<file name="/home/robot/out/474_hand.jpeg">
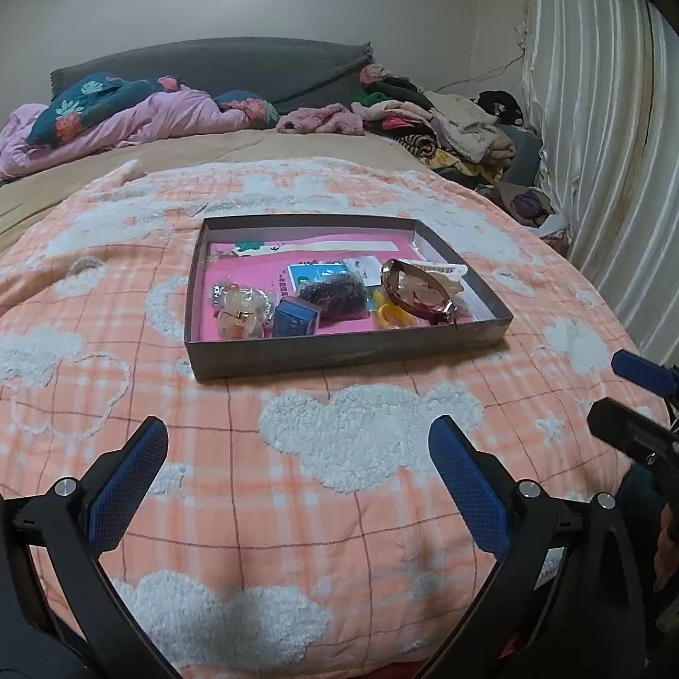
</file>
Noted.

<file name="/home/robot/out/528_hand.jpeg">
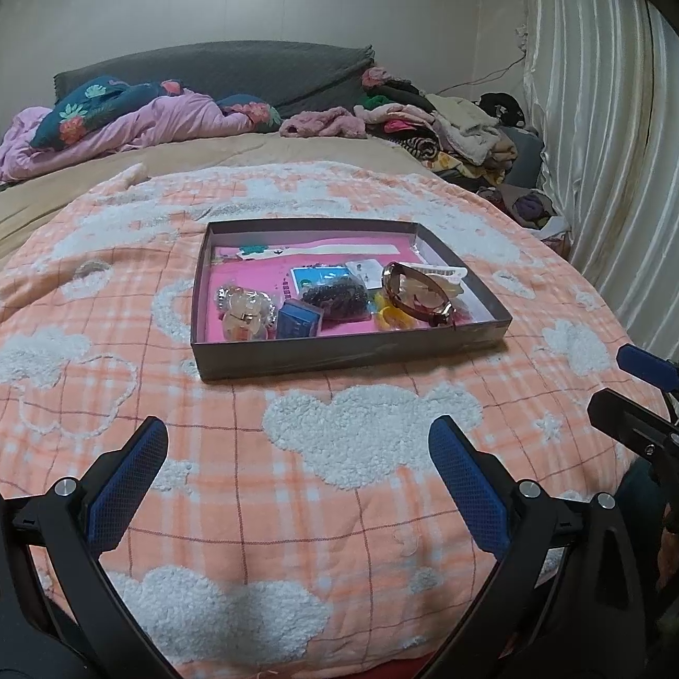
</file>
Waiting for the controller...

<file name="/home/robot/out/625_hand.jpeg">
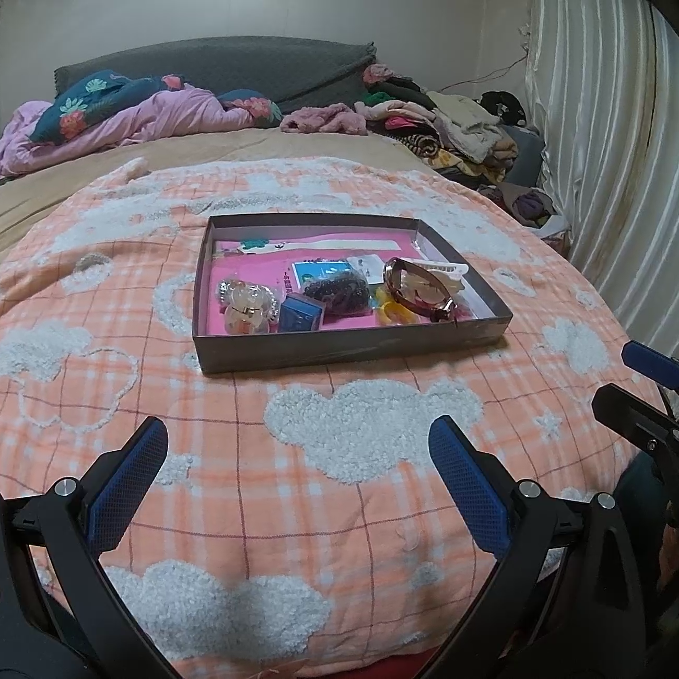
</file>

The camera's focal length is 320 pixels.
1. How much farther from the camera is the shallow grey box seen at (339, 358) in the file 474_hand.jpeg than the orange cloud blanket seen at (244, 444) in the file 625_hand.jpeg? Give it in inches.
1.7 inches.
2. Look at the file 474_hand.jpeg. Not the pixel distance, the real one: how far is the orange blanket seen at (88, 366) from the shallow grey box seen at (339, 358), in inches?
8.3 inches.
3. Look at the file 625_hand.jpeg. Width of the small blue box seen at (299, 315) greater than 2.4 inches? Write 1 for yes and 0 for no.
0
